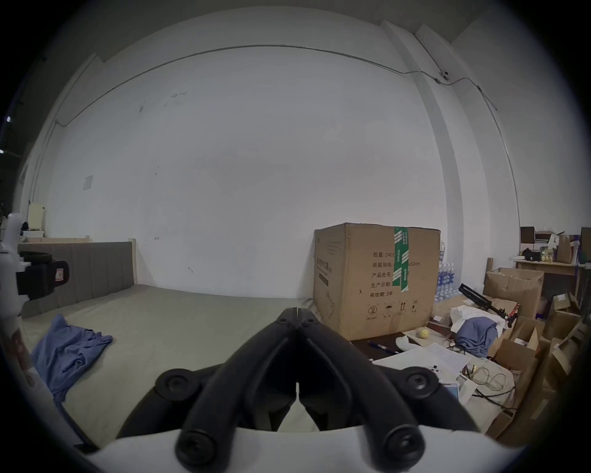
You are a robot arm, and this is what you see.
the spot at pixel (303, 136) camera distance: 50 in
distance camera to the spot at pixel (340, 301): 25 in
sensor-to-spot at pixel (256, 304) distance: 41 in
depth difference (the spot at pixel (339, 193) farther than the spot at pixel (326, 268)): 15 in
the spot at pixel (146, 256) depth from viewpoint: 44 in
the spot at pixel (317, 235) camera distance: 46 in
estimated 3D distance, the spot at pixel (256, 304) to the spot at pixel (339, 193): 39 in
